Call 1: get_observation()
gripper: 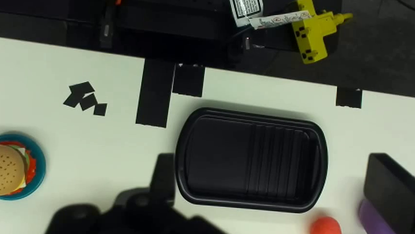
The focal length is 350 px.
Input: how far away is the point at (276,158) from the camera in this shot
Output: roughly 61.1 centimeters
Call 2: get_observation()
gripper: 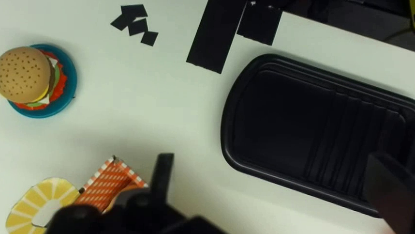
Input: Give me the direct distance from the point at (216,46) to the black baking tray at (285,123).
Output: roughly 13.9 centimeters
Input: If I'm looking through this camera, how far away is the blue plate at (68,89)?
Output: roughly 46.9 centimeters
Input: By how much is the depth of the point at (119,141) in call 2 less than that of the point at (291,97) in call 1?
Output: 14.3 centimeters
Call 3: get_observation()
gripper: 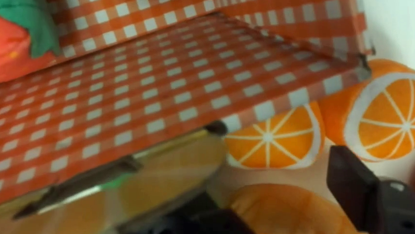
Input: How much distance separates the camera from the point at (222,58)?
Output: roughly 13.5 centimeters
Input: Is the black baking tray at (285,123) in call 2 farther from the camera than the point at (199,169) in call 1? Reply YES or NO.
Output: NO
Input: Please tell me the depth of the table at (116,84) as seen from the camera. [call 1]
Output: roughly 56.9 centimeters
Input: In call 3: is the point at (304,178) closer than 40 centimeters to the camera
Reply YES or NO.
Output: YES
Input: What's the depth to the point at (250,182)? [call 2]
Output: roughly 46.7 centimeters
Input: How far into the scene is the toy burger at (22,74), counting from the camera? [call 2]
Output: roughly 41.5 centimeters
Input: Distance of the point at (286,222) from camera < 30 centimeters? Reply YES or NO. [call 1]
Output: NO
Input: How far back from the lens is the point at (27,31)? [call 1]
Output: roughly 127.9 centimeters
